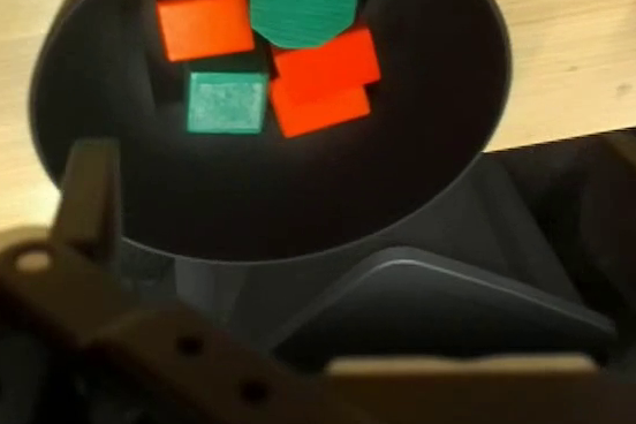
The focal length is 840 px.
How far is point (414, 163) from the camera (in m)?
0.34
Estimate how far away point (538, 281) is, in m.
1.42
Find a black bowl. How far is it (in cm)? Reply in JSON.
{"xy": [231, 196], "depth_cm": 37.4}
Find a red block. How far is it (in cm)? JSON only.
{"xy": [323, 69], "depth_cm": 32.0}
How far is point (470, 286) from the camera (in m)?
1.30
